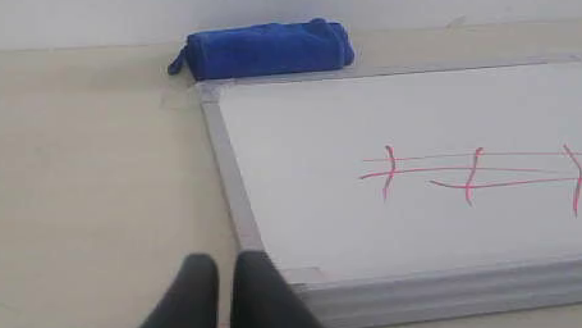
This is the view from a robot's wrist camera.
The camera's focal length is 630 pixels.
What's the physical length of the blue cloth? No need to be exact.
approx. 17 centimeters
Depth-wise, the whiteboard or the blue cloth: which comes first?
the whiteboard
